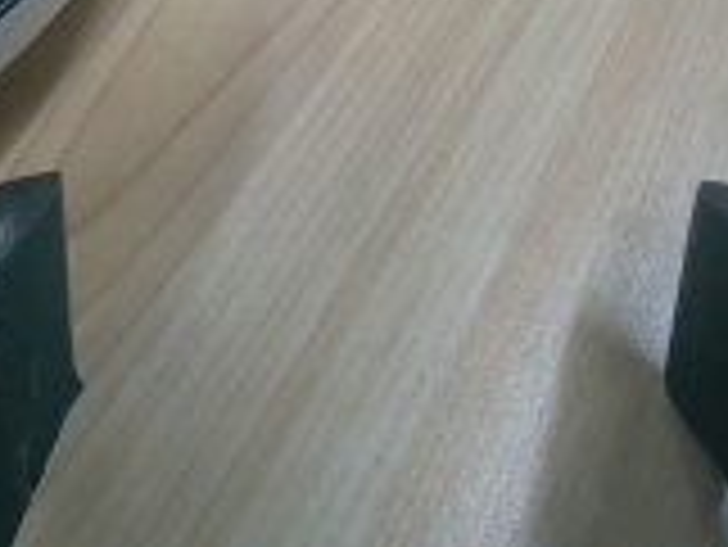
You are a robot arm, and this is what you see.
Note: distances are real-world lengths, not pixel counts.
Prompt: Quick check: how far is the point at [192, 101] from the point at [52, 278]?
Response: 4.2 centimeters

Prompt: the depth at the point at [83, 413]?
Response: 10.2 centimeters

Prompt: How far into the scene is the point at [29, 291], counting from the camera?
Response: 7.8 centimeters

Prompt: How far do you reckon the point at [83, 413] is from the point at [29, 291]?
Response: 2.7 centimeters

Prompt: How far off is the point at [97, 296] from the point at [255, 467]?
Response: 2.6 centimeters

